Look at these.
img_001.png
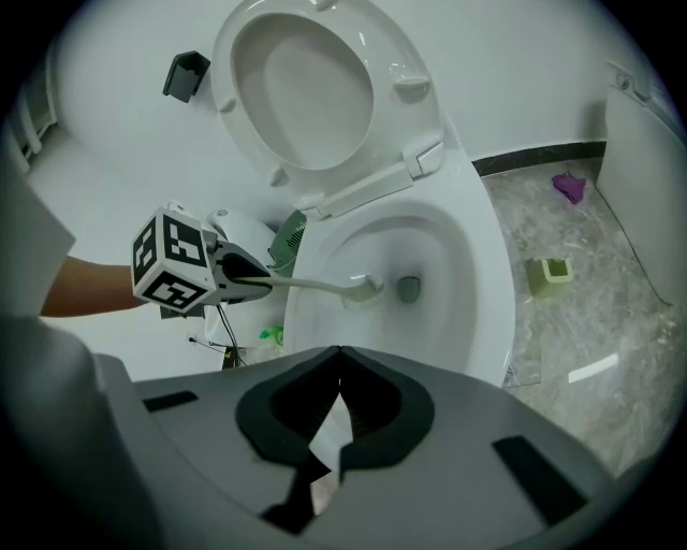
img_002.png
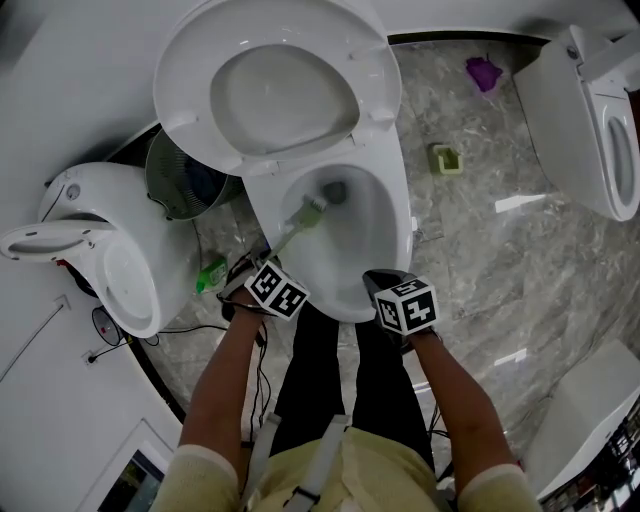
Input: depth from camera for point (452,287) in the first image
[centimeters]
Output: 26.9
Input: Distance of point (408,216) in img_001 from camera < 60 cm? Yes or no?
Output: Yes
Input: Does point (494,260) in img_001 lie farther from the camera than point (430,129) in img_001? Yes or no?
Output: No
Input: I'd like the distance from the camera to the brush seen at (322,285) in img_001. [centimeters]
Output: 34.8
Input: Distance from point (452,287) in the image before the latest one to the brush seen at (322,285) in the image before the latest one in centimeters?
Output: 26.1
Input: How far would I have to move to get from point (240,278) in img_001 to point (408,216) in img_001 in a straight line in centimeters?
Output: 31.1
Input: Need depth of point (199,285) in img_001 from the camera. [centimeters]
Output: 12.6
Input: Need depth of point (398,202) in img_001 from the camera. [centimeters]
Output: 26.2
